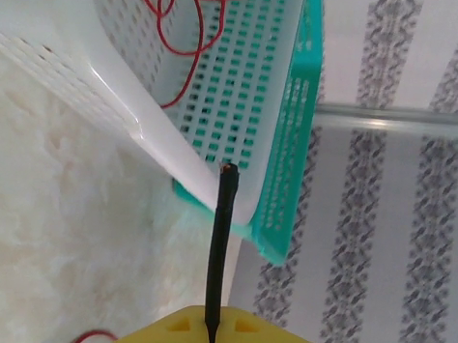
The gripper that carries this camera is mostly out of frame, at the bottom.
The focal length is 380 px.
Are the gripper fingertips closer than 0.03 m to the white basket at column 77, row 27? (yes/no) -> no
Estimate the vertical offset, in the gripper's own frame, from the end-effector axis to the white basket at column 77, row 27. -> 0.067 m up
